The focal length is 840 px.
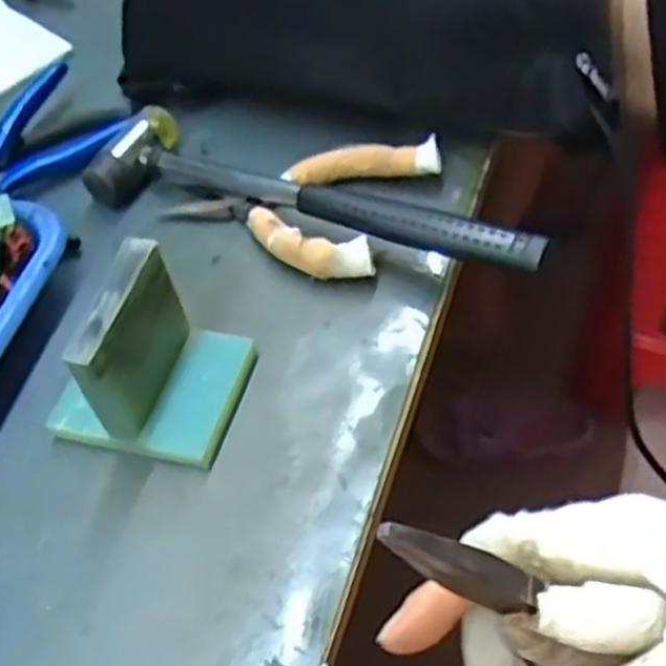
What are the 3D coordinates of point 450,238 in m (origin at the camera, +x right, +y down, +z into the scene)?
(0.054, -0.043, 0.392)

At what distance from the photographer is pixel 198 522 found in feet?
1.129

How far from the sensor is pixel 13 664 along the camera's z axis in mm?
312

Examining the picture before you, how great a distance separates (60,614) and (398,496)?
88.4 cm

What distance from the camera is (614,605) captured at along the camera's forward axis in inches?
8.56

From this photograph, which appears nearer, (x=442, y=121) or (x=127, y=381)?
(x=127, y=381)

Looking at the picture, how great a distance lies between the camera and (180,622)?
1.040 ft

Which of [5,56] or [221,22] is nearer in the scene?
[221,22]

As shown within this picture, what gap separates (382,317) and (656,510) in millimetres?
189

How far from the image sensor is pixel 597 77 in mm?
429

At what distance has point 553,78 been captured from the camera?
434mm

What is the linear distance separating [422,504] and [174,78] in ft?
2.632

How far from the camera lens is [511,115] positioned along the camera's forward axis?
0.448 meters

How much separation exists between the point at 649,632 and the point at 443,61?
0.320m

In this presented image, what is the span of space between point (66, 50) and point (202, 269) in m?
0.233

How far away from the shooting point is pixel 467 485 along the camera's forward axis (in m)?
1.192

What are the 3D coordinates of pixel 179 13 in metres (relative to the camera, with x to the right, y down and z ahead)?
(-0.088, -0.182, 0.512)

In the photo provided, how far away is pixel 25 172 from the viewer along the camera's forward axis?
0.483 m

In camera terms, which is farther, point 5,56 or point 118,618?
point 5,56

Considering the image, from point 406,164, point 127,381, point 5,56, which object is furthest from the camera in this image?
point 5,56

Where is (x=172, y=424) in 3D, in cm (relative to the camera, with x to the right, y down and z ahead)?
(-6.8, 4.0, 36.3)

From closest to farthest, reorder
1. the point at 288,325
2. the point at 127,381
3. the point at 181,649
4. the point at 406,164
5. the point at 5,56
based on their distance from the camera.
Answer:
the point at 181,649
the point at 127,381
the point at 288,325
the point at 406,164
the point at 5,56

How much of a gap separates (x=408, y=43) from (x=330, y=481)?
23.6 centimetres
